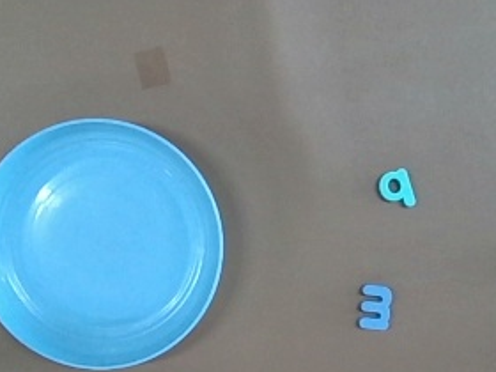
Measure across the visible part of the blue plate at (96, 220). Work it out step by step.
Actual size: about 19.8 cm
Edges: (97, 119), (97, 369)
Size in pixels = 369 - 119 = 250 px
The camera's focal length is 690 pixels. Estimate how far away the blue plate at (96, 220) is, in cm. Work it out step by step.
Depth = focal length * actual size / size in pixels = 690 * 19.8 / 250 = 54.6 cm
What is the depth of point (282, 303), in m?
0.566
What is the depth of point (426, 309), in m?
0.565
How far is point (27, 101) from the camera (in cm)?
55.2
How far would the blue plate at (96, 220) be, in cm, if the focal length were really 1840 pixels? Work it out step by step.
Depth = focal length * actual size / size in pixels = 1840 * 19.8 / 250 = 145.7 cm
